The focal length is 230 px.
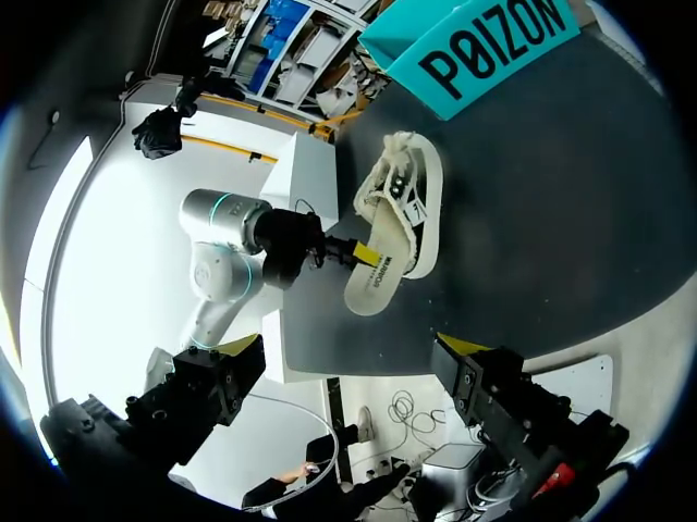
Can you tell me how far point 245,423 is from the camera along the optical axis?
1.235 meters

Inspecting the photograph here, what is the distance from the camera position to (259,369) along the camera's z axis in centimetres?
10.2

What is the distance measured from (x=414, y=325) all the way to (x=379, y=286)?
101mm

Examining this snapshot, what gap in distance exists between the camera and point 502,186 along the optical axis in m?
0.254

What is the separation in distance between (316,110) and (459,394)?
2.921 metres

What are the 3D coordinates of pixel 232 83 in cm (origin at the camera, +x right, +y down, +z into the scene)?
(-106.8, -159.2, 142.2)

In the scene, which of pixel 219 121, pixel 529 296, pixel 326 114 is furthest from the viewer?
pixel 326 114

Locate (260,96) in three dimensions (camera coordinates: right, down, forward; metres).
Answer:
(-0.913, -1.658, 1.787)

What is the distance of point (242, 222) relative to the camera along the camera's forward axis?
1.066 feet

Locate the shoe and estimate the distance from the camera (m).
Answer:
(408, 206), 0.310 m

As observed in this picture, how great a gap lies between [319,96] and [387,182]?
249.9 cm

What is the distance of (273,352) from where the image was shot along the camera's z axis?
4.187ft

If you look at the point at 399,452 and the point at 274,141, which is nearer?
the point at 399,452

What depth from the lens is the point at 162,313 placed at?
1154 millimetres

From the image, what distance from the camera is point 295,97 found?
6.305 ft

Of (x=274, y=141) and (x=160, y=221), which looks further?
(x=274, y=141)

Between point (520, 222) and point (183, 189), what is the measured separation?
2.013m

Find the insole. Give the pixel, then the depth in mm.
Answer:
[374, 287], 313 mm

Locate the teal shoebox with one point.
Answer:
(490,50)

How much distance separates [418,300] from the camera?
1.157 ft
